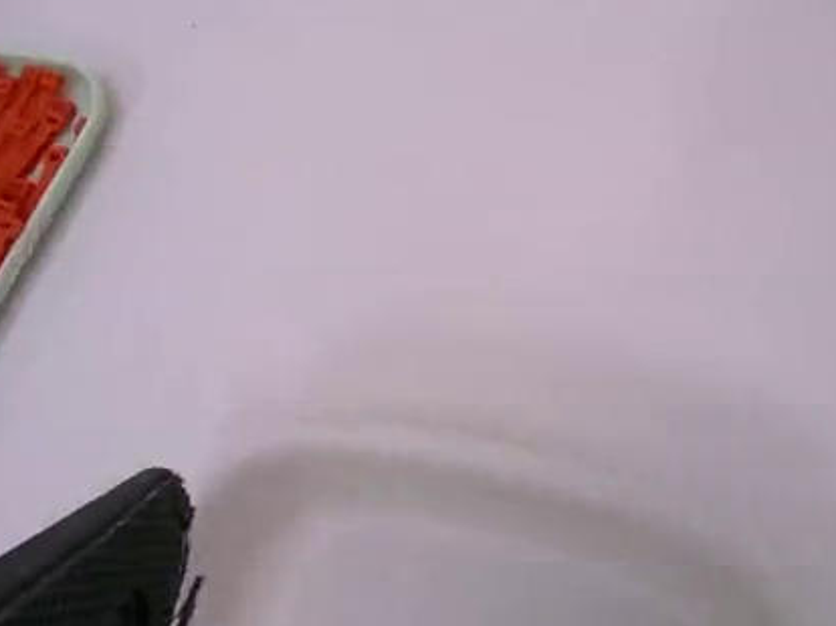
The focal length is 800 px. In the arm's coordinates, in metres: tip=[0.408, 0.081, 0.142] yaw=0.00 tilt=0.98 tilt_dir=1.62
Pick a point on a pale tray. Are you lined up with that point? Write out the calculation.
Pale tray: at (19, 243)
Spot straight below the gripper: (570, 615)
Gap right in the picture ≈ -0.216 m
Gap up in the picture ≈ 0.133 m
Picture right, in the arm's axes = (cos(yaw), sin(yaw)) = (cos(0.00), sin(0.00)) = (1.000, 0.000)
Picture up, in the arm's axes = (-sin(yaw), cos(yaw)) = (0.000, 1.000)
Move = gap right × picture right + gap up × picture up = -0.216 × (1.000, 0.000) + 0.133 × (0.000, 1.000) = (-0.216, 0.133) m
Target = tip + move = (0.408, 0.081) + (-0.216, 0.133) = (0.192, 0.214) m
Length of the move = √((-0.216)² + 0.133²) = 0.254 m
Lined up (within 0.02 m)? 0.254 ≥ 0.02, so no
